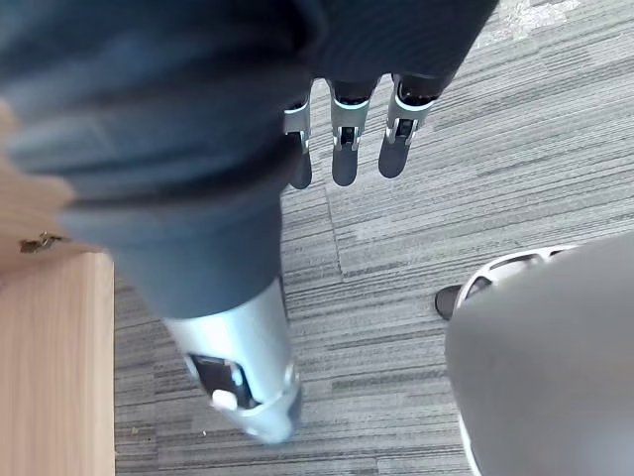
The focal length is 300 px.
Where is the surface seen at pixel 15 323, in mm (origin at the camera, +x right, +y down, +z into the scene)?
(-763, 194, 783)

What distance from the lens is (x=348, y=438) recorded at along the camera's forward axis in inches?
21.63

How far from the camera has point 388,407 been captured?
0.539m

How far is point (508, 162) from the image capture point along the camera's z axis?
0.556 metres

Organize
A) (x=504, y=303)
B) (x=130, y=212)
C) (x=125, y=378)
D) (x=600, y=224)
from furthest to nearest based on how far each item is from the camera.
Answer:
(x=125, y=378) → (x=600, y=224) → (x=504, y=303) → (x=130, y=212)

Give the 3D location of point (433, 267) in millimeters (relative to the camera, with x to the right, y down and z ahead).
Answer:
(236, 33, 560)

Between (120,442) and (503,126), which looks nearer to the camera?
(503,126)

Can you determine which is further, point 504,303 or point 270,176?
point 504,303

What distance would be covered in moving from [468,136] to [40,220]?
0.852 m

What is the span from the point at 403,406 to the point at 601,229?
1.465 feet

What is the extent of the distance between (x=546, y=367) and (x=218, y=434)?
66.8 centimetres

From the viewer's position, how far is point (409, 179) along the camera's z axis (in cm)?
60.6

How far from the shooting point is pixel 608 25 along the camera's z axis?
0.548 meters

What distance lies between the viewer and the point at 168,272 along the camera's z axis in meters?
0.043

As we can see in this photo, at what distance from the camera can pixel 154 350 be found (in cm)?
71.4

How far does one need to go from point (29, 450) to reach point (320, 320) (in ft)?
2.492

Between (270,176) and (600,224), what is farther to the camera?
(600,224)

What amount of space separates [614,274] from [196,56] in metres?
0.168

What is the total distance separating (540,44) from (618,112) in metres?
0.197

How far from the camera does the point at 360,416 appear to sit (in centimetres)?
55.0

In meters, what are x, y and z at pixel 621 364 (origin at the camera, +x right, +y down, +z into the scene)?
(0.108, 0.039, 0.100)

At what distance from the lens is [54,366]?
0.721 meters

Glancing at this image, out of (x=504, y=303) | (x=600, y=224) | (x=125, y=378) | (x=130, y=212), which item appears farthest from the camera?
(x=125, y=378)
